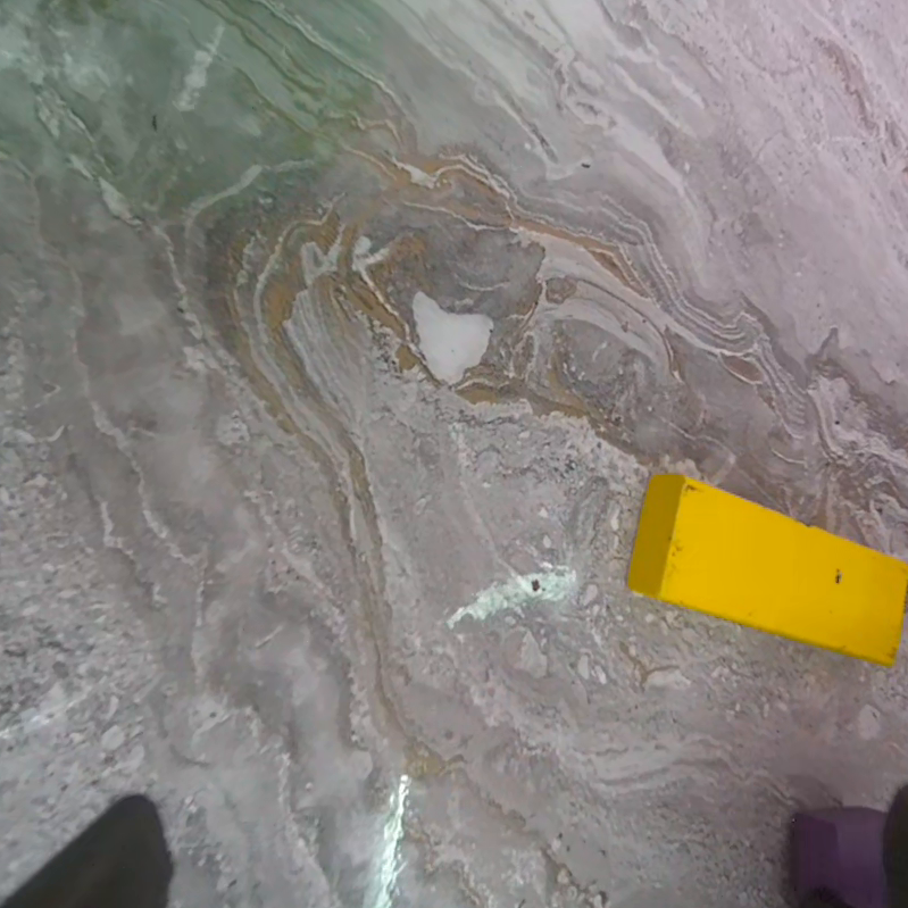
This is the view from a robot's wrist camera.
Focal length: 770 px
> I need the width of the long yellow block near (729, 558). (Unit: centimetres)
2.9
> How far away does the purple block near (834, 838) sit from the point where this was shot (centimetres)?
21.3
